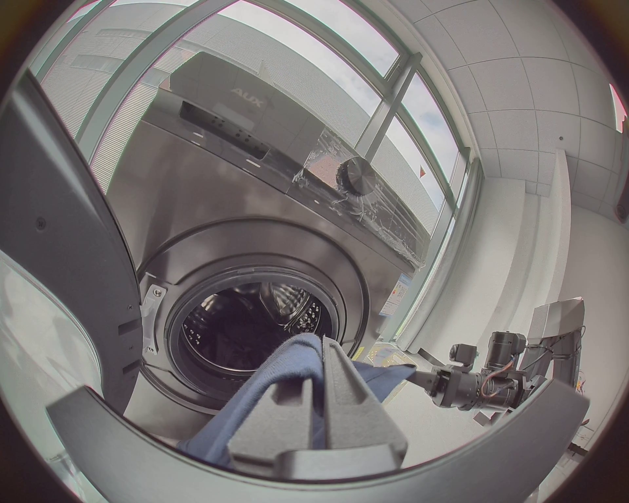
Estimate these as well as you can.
depth at the spot at (350, 330) = 34.9 cm
range to the spot at (252, 279) = 22.2 cm
the spot at (234, 183) z-depth = 18.1 cm
true distance the spot at (350, 330) to the spot at (430, 344) = 230.2 cm
greater camera distance (the spot at (299, 128), the spot at (220, 384)) = The spot at (220, 384)
